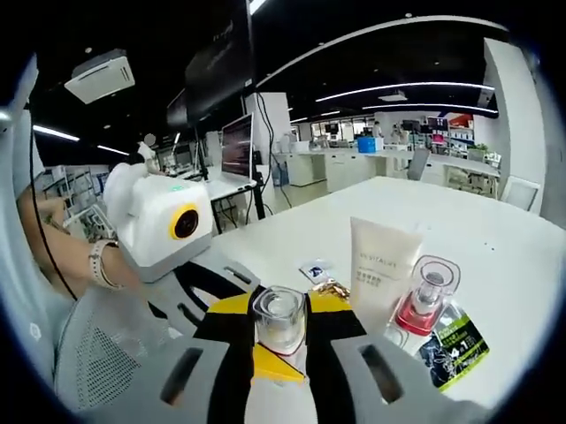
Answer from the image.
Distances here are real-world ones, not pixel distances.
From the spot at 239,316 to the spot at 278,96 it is 491.0 cm.
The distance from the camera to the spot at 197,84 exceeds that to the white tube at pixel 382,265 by 49.5 cm.
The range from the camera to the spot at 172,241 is 11.1 cm.
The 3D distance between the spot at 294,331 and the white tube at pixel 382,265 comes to 7.9 cm.
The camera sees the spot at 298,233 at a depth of 52.2 cm.
